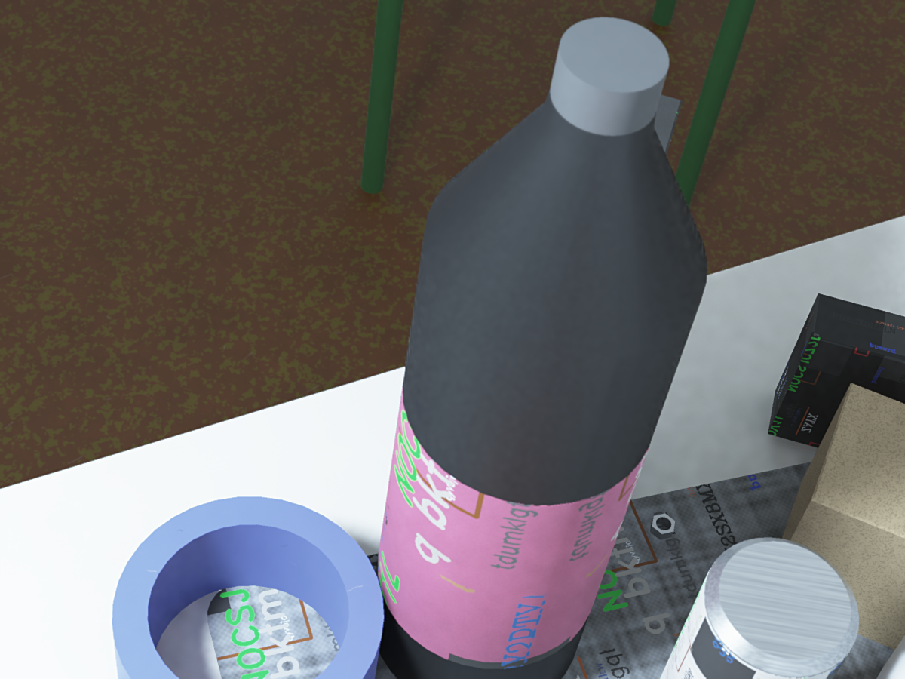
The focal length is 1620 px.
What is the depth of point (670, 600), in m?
0.69
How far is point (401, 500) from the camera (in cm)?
57.8
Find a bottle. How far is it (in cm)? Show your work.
Location: (536, 370)
Opposite edges: (409, 334), (674, 372)
Apparent size = √((674 - 409)² + (372 - 334)²) = 268 px
True size ≈ 8.5 cm
Distance from the camera = focal length · true size / apparent size = 1620 · 8.5 / 268 = 51.4 cm
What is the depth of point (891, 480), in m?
0.65
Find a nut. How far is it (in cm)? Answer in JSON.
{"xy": [665, 521], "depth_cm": 71.7}
